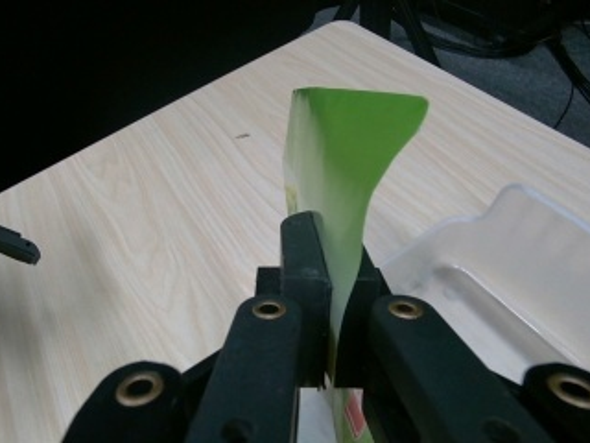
What's the z-distance of the spot at (188, 155) from the camera?
[1] 404 mm [2] 205 mm
1
Tell me how far into the scene the spot at (423, 50) sits, measured from the camera.
[1] 1322 mm [2] 4539 mm [3] 8412 mm [4] 2450 mm
1
How much is the distance from the spot at (137, 261) to the spot at (96, 152)?
[1] 80 mm [2] 39 mm [3] 165 mm [4] 19 mm
3
